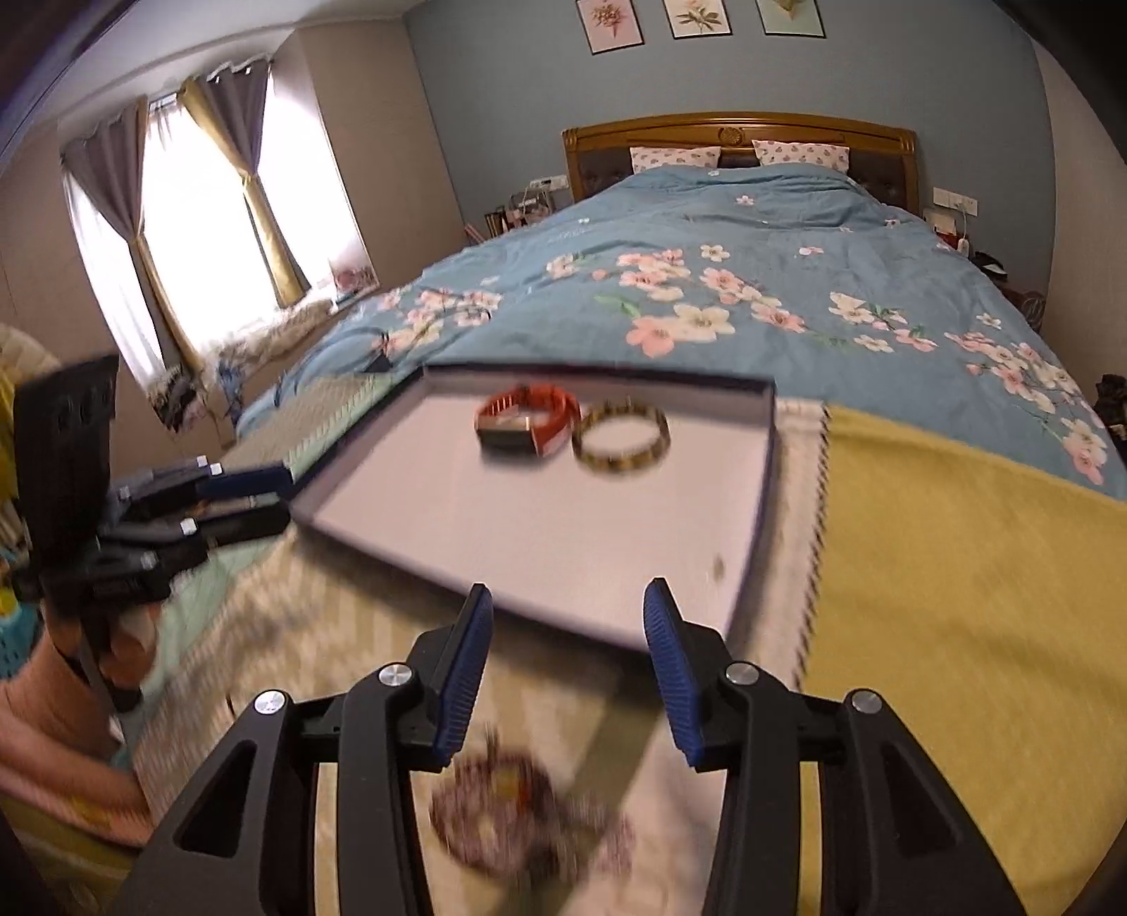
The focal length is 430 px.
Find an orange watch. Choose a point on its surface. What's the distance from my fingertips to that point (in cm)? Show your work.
Where the fingertips would meet: pixel (569, 607), depth: about 12.9 cm
Orange watch: pixel (506, 434), depth: about 27.4 cm
Forward = object depth - fingertip depth = 27.4 - 12.9 = 14.5 cm
Right of the fingertips: about -3.9 cm
Down from the fingertips: about -7.1 cm
Straight-line distance = sqrt(forward^2 + right^2 + down^2) = sqrt(14.5^2 + (-3.9)^2 + (-7.1)^2) = 16.6 cm
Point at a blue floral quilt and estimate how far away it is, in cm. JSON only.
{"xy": [776, 271], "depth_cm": 69.9}
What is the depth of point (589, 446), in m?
0.277
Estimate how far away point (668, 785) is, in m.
0.130
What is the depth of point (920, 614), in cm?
14.4
